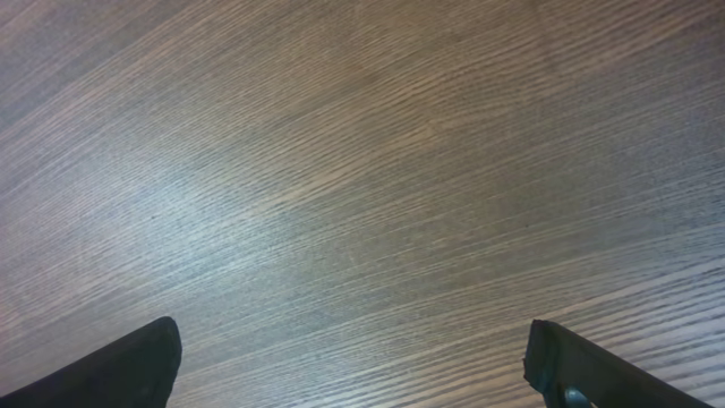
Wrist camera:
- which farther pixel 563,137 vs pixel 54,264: pixel 54,264
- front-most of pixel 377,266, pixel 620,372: pixel 620,372
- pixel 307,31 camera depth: 0.230 m
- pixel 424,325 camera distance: 0.232 m
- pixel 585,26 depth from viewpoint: 0.198 m
